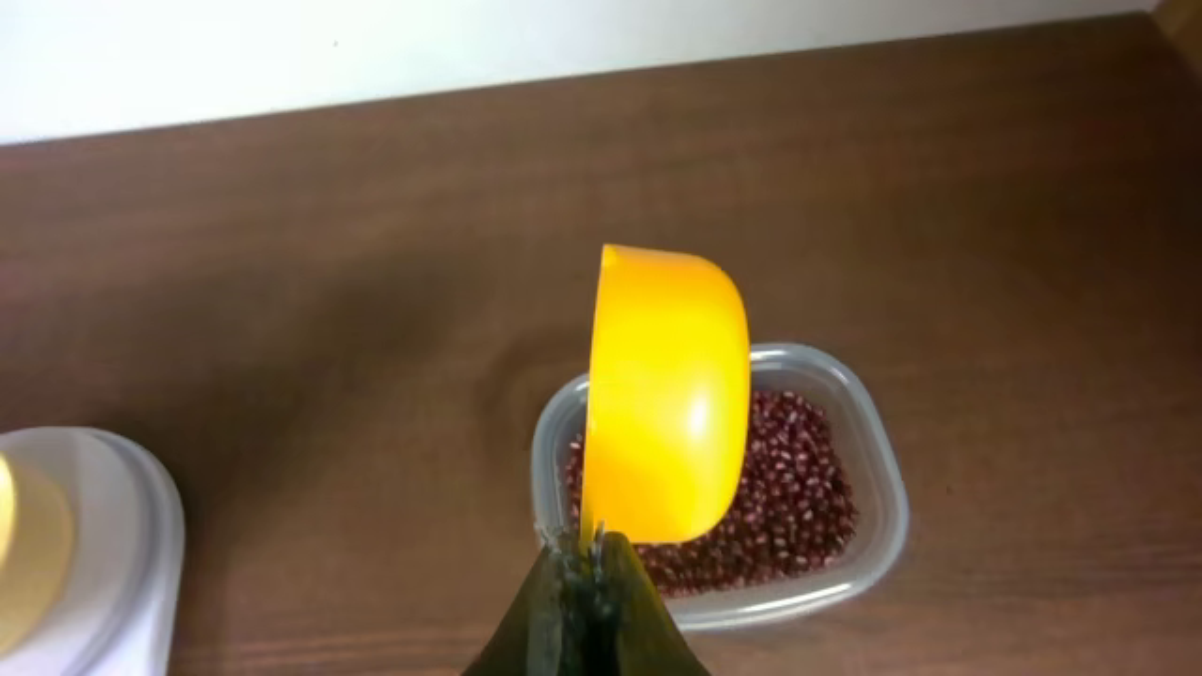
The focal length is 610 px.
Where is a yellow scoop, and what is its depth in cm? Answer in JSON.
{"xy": [669, 368], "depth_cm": 11.1}
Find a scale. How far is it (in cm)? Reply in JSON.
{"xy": [102, 637], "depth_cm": 28.5}
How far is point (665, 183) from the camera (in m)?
0.441
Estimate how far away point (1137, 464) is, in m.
0.340
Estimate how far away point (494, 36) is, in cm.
45.1
